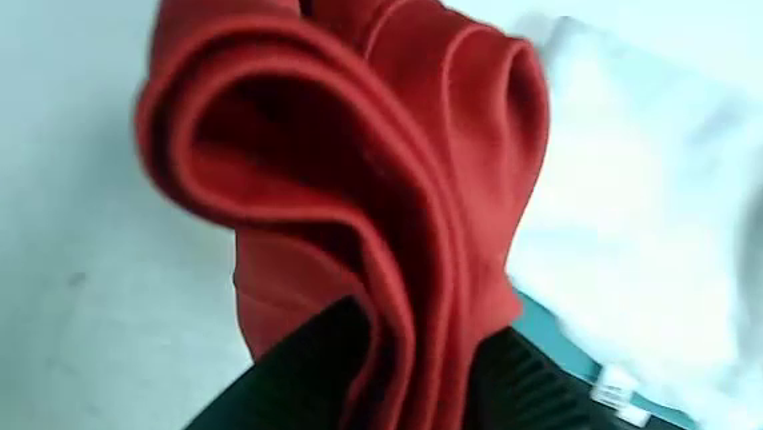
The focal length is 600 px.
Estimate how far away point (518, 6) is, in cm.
30.8
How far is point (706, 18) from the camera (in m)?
0.322
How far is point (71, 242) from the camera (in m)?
0.271
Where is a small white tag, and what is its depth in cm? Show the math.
Location: (615, 386)
Opposite edges: (598, 379), (631, 395)
Size in pixels = sqrt((631 - 598)**2 + (395 - 379)**2) = 37 px
Physical size ~ 1.6 cm
Distance from the camera = focal length * physical size / size in pixels = 600 * 1.6 / 37 = 25.9 cm
